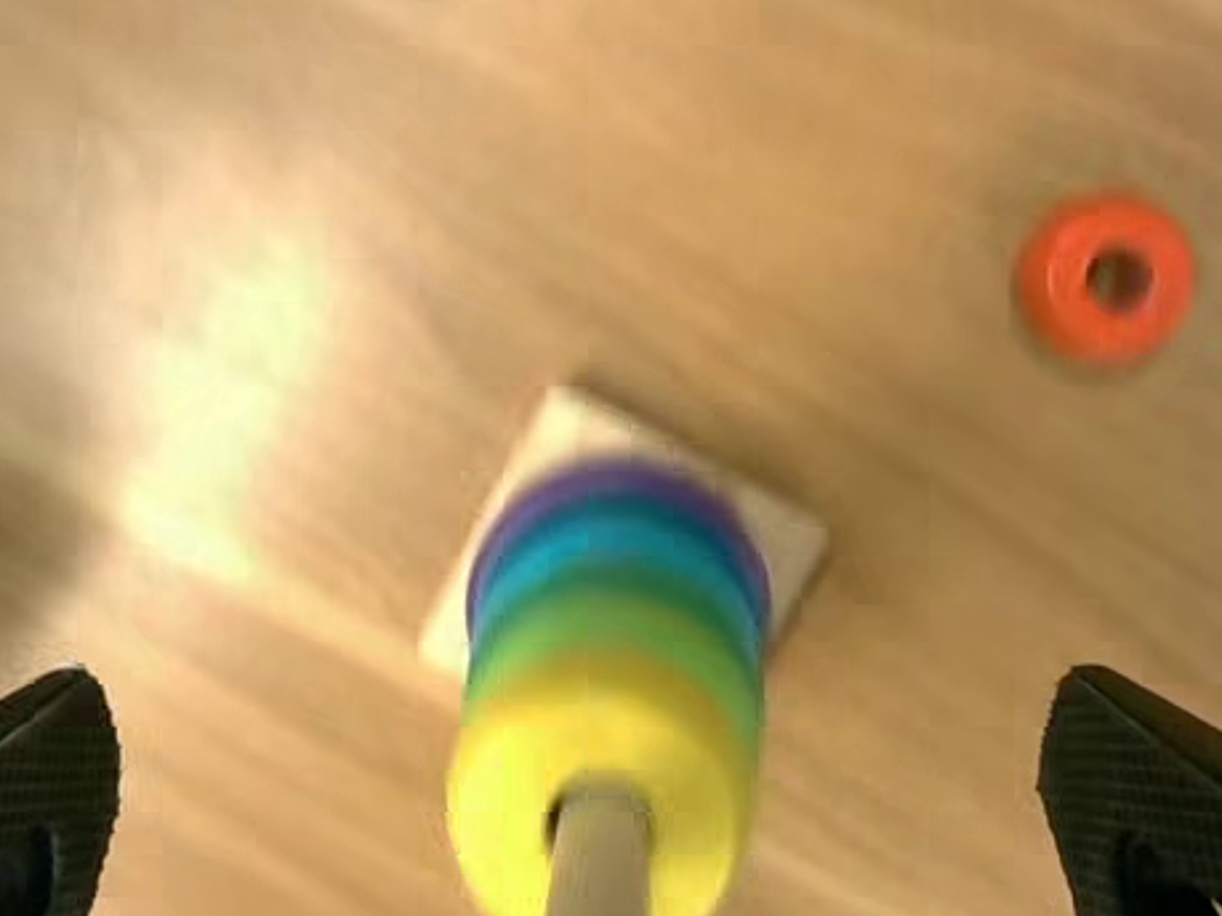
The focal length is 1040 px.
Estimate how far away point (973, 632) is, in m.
0.293
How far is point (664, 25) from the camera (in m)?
0.287
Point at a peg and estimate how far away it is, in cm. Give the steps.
Pixel: (600, 877)
Edge pixels: (551, 882), (647, 884)
Span in pixels = sqrt((647 - 551)^2 + (884 - 882)^2) = 96 px
True span ≈ 1.3 cm
Depth = focal length * true span / span in pixels = 1040 * 1.3 / 96 = 14.1 cm
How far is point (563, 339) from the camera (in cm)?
29.4
